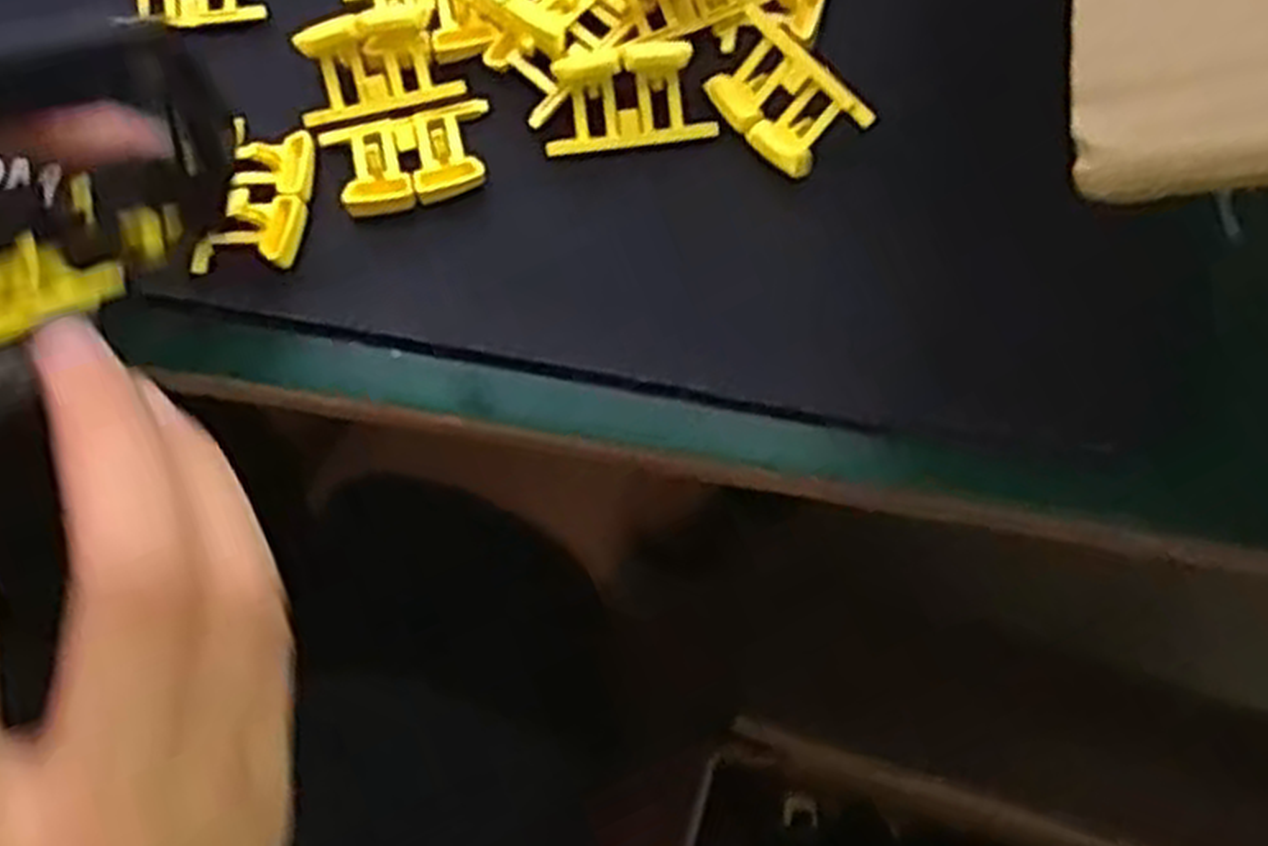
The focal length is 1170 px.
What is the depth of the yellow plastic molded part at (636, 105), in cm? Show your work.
Opposite edges: (545, 143), (718, 124)
Physical size ≈ 4.5 cm
Size in the image = √((718 − 545)² + (143 − 124)²) = 174 px
Distance from the camera = focal length × physical size / size in the image = 1170 × 4.5 / 174 = 30.3 cm
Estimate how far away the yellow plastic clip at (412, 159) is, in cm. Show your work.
Opposite edges: (317, 141), (488, 106)
Physical size ≈ 4.6 cm
Size in the image = √((488 − 317)² + (141 − 106)²) = 175 px
Distance from the camera = focal length × physical size / size in the image = 1170 × 4.6 / 175 = 30.8 cm
